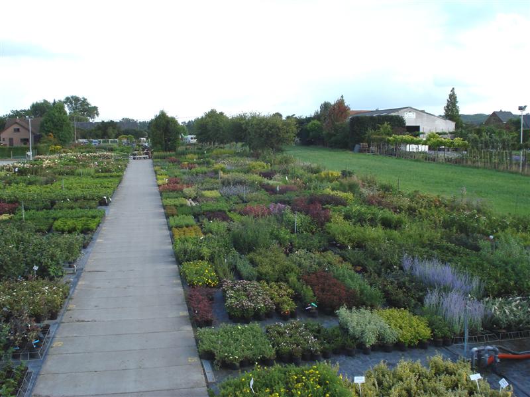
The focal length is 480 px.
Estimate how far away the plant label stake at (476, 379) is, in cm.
503.5
